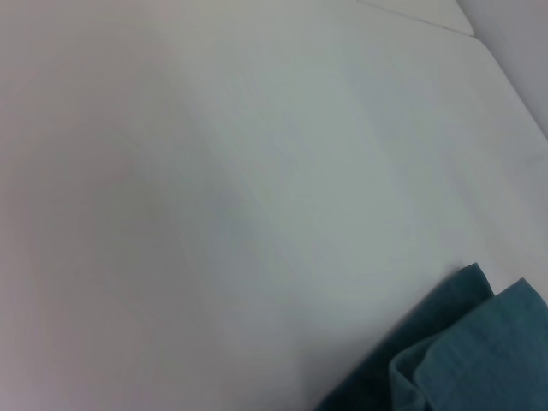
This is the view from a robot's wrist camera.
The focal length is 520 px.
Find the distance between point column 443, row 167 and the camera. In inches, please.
Approximately 17.2 in.
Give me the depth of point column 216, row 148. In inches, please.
Approximately 10.6 in.
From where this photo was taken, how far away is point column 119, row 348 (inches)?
Approximately 7.3 in.
